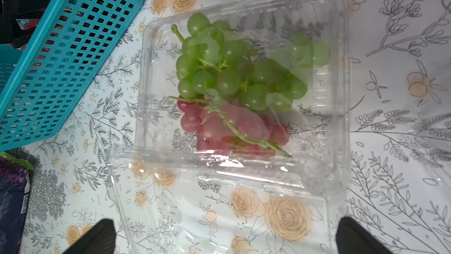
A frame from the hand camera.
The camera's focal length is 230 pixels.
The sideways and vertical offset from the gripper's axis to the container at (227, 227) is 0.4 centimetres to the right and 12.0 centimetres down.
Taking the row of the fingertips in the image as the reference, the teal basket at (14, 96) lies above it.
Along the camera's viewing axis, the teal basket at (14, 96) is 25.7 centimetres out.
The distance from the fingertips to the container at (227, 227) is 14.9 centimetres.
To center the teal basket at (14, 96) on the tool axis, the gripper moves 23.9 centimetres to the left and 2.2 centimetres down.
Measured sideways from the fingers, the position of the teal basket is 23.9 centimetres to the left.
